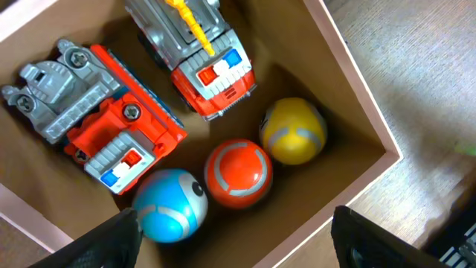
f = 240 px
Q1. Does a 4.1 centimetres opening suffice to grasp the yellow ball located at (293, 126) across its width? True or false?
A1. False

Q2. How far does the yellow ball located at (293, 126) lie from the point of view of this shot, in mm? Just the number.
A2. 184

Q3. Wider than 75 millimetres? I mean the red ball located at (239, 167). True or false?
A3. False

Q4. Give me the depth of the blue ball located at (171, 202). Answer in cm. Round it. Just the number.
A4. 17

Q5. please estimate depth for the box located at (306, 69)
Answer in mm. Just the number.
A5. 180

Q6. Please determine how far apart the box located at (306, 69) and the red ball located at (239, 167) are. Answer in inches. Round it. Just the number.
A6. 4

